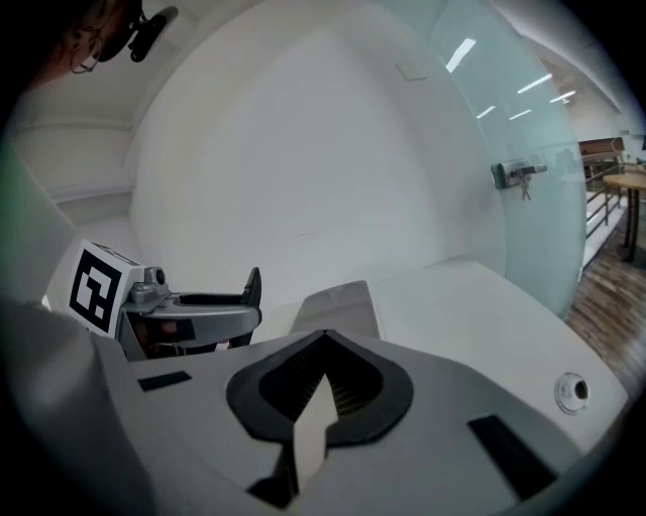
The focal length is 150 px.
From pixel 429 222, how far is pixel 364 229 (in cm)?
21.8

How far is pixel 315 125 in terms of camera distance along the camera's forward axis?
0.410 meters

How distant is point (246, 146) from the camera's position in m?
0.466

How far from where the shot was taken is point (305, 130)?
420mm

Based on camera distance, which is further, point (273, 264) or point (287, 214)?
point (273, 264)

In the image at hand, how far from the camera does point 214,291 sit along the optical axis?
737 millimetres

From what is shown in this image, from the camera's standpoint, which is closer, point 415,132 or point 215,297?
point 215,297

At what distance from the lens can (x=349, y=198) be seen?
0.469 metres

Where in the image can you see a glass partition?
(523, 204)

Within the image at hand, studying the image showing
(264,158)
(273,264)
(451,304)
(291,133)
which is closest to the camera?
(451,304)

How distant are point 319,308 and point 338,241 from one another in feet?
0.806

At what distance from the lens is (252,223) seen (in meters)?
0.560

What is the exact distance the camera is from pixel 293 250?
0.564 m

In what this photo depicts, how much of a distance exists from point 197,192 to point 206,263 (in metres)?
0.361

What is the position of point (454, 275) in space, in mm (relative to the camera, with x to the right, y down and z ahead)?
(386, 58, 379)

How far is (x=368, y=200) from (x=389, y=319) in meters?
0.358

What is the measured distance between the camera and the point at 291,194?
49.9cm

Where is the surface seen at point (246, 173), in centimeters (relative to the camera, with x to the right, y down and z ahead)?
(-30.4, -31.6, 50.0)
